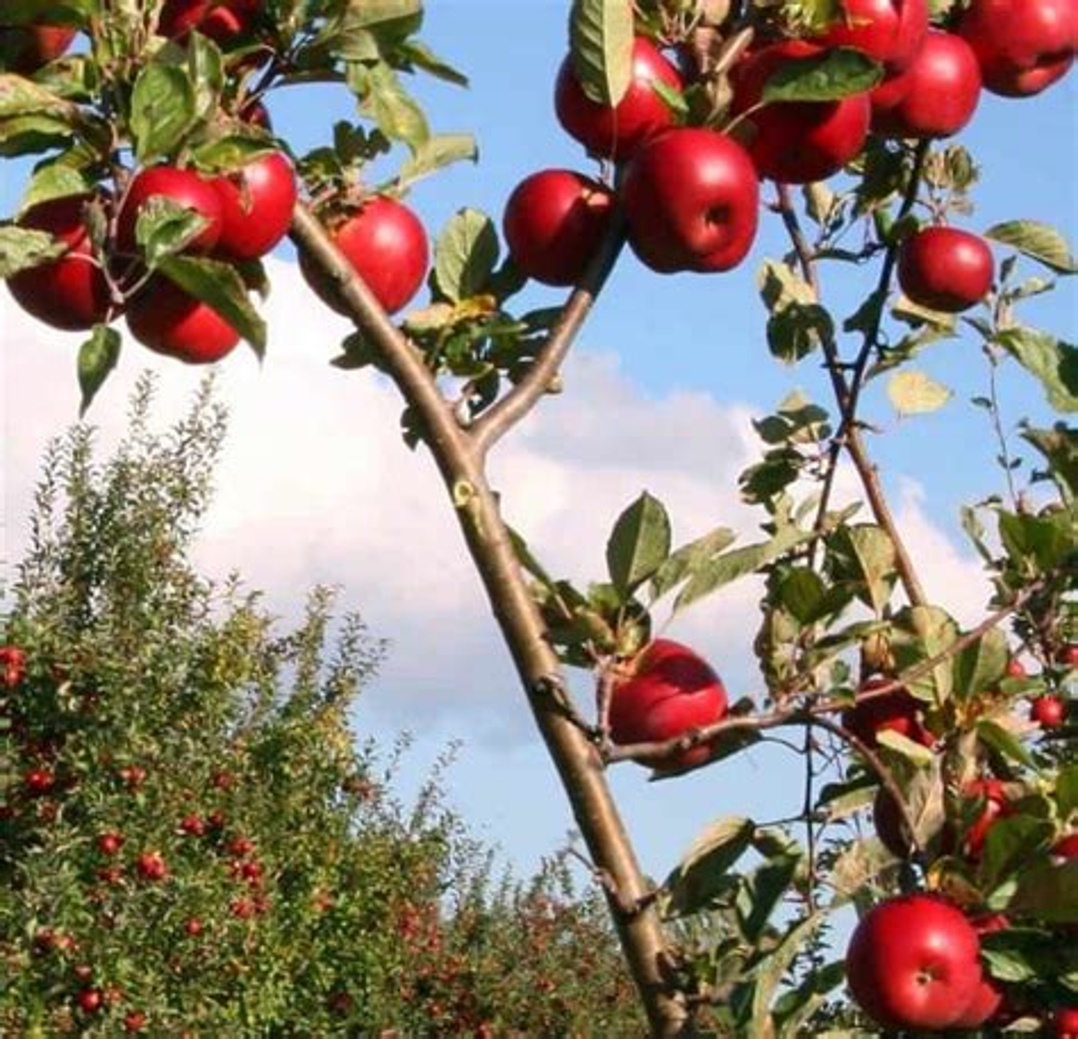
> What's the distance from my viewpoint to the green leaf at column 822, row 78? A rough figure will do.
Roughly 1.7 metres from the viewpoint.
> If you stretched a string from the ripe red apple at column 692, row 201 straight to the point at column 608, row 239, how long would it be? A rough figure will do.
Just about 0.1 metres.
> Tell me how far into the scene the thick branch at column 553, row 344 sits, measured from the camera. A rough figure will do.
It's about 1.7 metres away.
> What's the camera depth reading for the ripe red apple at column 692, row 201? A rough figure will do.
1.7 metres or so.
> the point at column 992, row 769 or the point at column 608, row 239 nearer to camera
The point at column 608, row 239.
> Please give distance of the thick branch at column 553, row 344 from the green leaf at column 822, row 78. A rough figure will do.
Roughly 0.2 metres.
